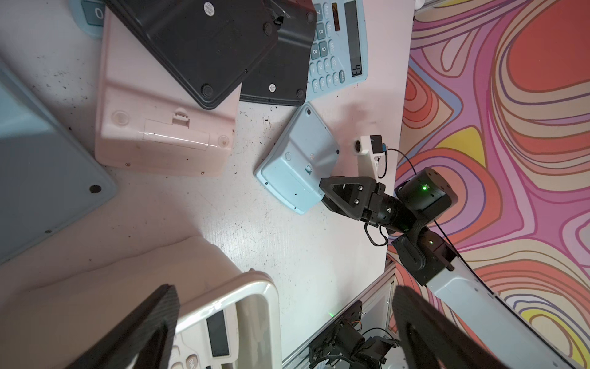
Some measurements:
To line the gripper up with the pale pink face-down calculator @ (159, 127) in its own frame, it must move 0.044m up.
The side offset from the fingertips to the pale pink face-down calculator @ (159, 127) works out to 0.125m to the left.
The light-blue calculator @ (298, 160) is located 0.243m from the end effector's fingertips.
